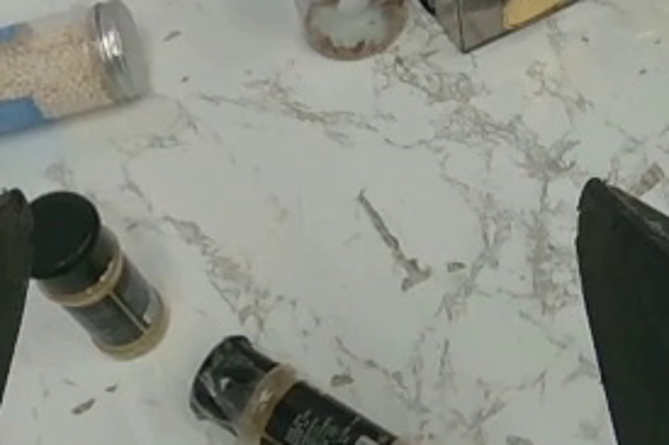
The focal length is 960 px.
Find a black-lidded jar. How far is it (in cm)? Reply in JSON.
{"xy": [83, 271], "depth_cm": 40.6}
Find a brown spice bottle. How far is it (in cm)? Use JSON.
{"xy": [244, 392], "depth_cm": 41.8}
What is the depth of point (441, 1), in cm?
53.9
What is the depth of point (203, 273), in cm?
49.9
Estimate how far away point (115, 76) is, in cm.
54.2
